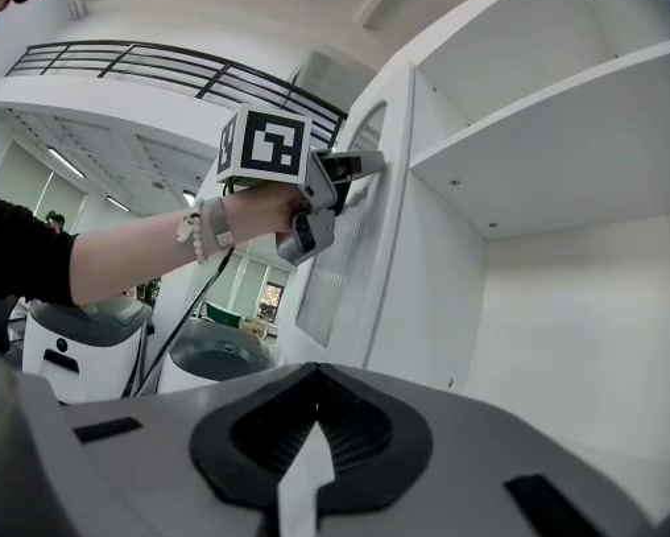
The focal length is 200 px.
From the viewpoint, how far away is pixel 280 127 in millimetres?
146

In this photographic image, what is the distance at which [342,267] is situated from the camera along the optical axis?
299 millimetres

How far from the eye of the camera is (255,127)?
0.449ft

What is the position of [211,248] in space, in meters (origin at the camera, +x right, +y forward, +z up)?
(-0.121, 0.174, 0.020)

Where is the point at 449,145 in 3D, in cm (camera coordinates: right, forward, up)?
(13.0, 18.8, 13.7)

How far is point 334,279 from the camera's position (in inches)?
12.25

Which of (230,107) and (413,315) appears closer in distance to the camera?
(413,315)

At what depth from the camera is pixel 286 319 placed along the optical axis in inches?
18.23

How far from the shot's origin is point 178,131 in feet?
3.97

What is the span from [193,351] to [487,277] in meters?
0.96

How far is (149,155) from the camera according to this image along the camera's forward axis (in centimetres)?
189.2

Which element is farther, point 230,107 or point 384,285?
point 230,107

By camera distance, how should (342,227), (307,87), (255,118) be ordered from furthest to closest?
(307,87)
(342,227)
(255,118)

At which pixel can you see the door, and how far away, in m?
(346, 268), 0.284 m

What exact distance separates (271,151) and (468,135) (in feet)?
0.66

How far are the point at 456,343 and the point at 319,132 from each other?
8.201 ft

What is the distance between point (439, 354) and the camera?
0.25 metres

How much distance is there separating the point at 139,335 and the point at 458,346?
47.27 inches
